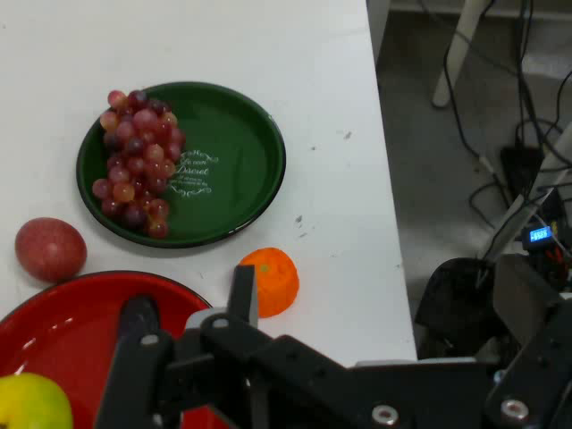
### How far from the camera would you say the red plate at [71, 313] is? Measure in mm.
508

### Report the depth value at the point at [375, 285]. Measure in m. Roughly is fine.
0.55

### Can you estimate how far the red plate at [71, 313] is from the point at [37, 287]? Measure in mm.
47

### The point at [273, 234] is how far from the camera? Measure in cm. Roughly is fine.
57

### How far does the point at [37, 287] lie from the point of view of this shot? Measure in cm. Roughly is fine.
52

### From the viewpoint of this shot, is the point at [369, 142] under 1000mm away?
Yes

